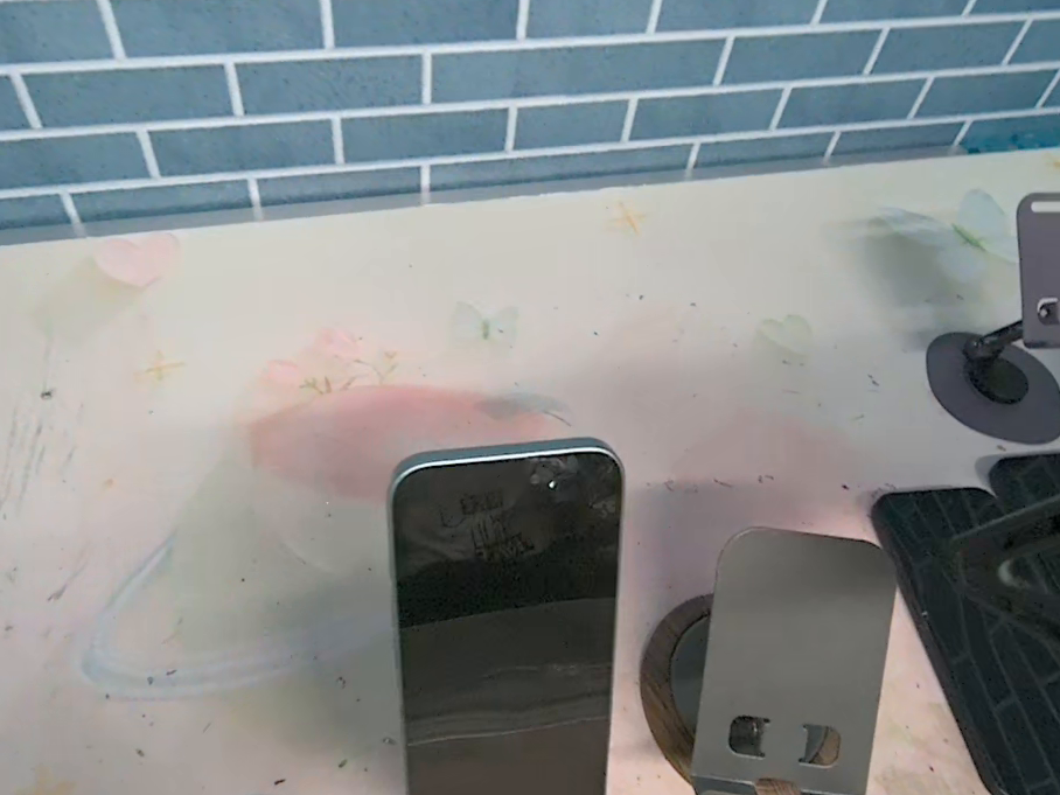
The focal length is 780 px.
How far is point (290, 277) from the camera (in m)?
0.494
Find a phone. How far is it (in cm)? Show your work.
Pixel: (501, 520)
Opposite edges: (398, 653), (612, 645)
Span in the image = sqrt((612 - 398)^2 + (653 - 645)^2) = 214 px
True span: about 6.9 cm
Distance from the camera = focal length * true span / span in the image = 780 * 6.9 / 214 = 25.1 cm
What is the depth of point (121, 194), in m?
0.532
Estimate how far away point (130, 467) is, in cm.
40.8
